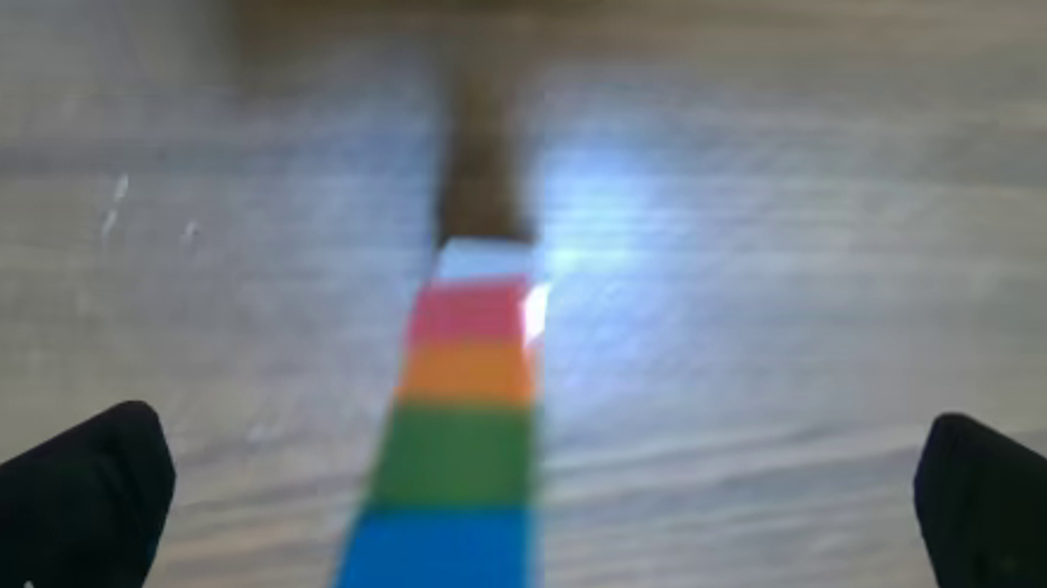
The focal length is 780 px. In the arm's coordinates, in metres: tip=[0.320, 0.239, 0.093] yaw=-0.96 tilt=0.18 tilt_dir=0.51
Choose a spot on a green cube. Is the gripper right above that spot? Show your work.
Green cube: at (458, 451)
Going straight down, the gripper lands at: (540, 200)
Offset right in the picture ≈ -0.013 m
Offset up in the picture ≈ -0.013 m
Picture right, in the arm's axes = (cos(yaw), sin(yaw)) = (cos(-0.96), sin(-0.96)) = (0.574, -0.819)
Picture up, in the arm's axes = (-sin(yaw), cos(yaw)) = (0.819, 0.574)
Move = offset right × picture right + offset up × picture up = -0.013 × (0.574, -0.819) + (-0.013) × (0.819, 0.574) = (-0.018, 0.003) m
New position = tip + move = (0.320, 0.239) + (-0.018, 0.003) = (0.302, 0.242) m
Distance to move = √((-0.018)² + 0.003²) = 0.018 m
Lined up (within 0.02 m)? 0.018 < 0.02, so yes
